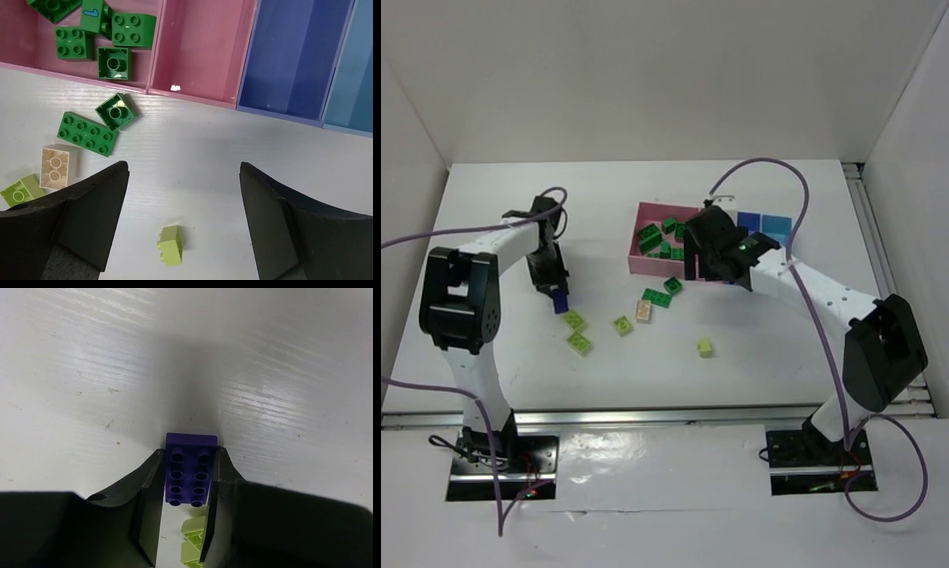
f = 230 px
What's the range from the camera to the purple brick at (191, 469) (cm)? 14.6 cm
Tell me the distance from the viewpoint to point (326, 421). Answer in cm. 13.4 cm
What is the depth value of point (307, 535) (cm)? 3.0 cm
